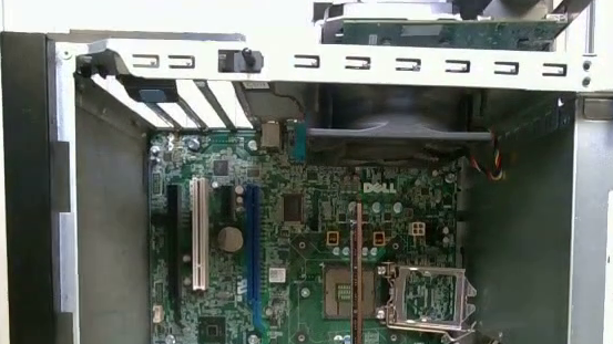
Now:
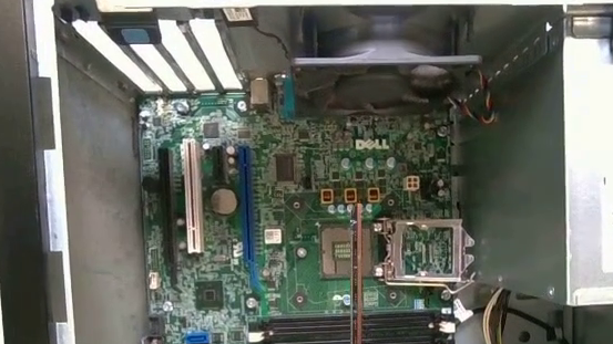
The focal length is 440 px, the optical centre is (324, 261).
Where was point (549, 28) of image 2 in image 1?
[561, 104]
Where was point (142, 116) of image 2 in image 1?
[153, 151]
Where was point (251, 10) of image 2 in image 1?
[268, 82]
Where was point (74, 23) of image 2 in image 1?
[93, 77]
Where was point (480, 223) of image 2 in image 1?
[483, 273]
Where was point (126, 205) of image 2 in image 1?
[134, 240]
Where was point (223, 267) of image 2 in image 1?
[226, 303]
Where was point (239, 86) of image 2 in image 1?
[251, 126]
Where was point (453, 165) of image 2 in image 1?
[459, 211]
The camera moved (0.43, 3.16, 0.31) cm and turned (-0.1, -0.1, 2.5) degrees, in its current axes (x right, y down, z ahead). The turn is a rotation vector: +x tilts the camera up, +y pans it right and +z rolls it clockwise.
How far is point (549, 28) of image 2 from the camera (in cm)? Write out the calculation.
Same point in image 1: (561, 104)
Lens distortion: small
Corrected for the turn = (561, 104) rotated by (0.1, 0.1, -2.5) degrees = (555, 93)
Parallax in y = 93 − 28 = 65 px
Pixels from centre = 93 − 261 = -168 px
Depth = (focal length × move down − pixels from centre × move ahead) ÷ parallax = (440 × 3.16 − (-168) × 0.31) ÷ 65 = (1390.4 − (-52.08)) ÷ 65 = 1442.48 ÷ 65 = 22.2 cm
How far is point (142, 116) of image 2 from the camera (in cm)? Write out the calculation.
Same point in image 1: (153, 151)
Lens distortion: small
Corrected for the turn = (153, 151) rotated by (0.1, 0.1, -2.5) degrees = (149, 158)
Parallax in y = 158 − 116 = 42 px
Pixels from centre = 158 − 261 = -103 px
Depth = (focal length × move down − pixels from centre × move ahead) ÷ parallax = (440 × 3.16 − (-103) × 0.31) ÷ 42 = (1390.4 − (-31.93)) ÷ 42 = 1422.33 ÷ 42 = 33.9 cm
